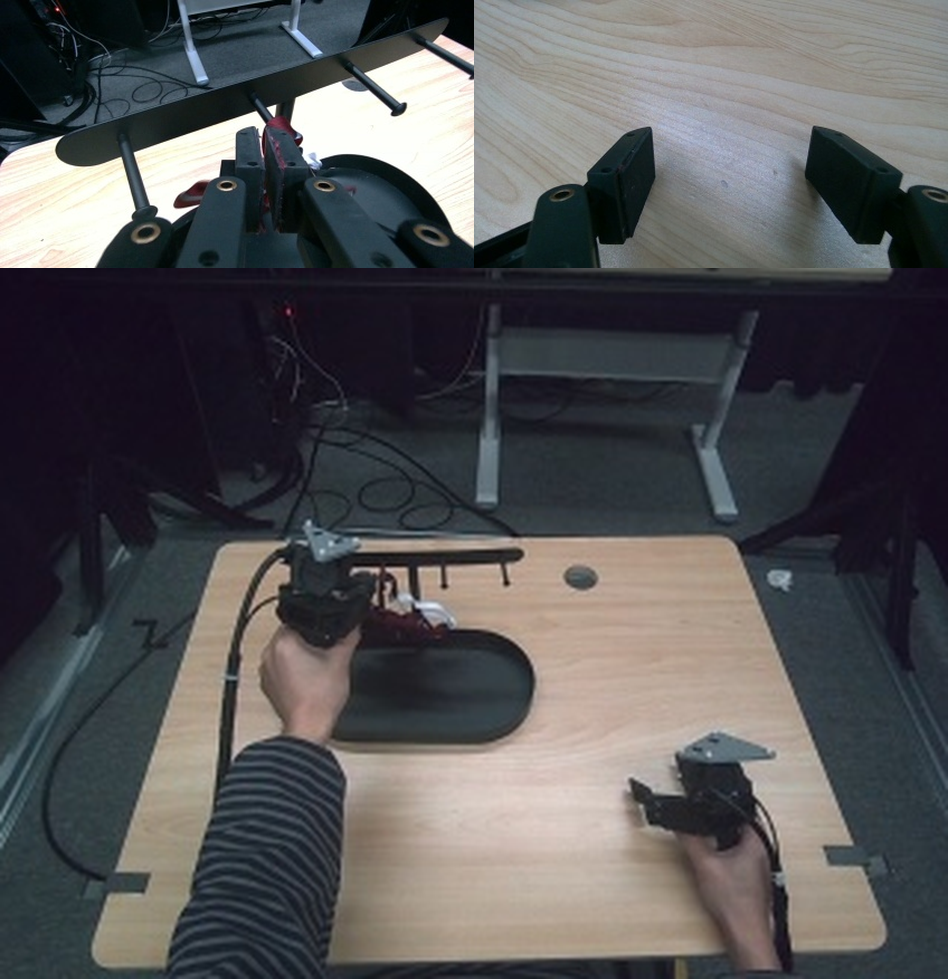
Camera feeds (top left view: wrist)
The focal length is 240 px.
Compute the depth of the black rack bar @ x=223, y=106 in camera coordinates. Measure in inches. Roughly 4.9 in.
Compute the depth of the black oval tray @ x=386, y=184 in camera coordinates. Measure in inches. Roughly 11.3 in.
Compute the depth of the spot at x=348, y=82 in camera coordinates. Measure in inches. Roughly 16.3 in.
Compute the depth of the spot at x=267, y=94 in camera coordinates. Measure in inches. Roughly 5.2 in.
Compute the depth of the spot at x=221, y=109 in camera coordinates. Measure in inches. Roughly 4.9 in.
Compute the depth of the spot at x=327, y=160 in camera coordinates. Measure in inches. Roughly 11.4 in.
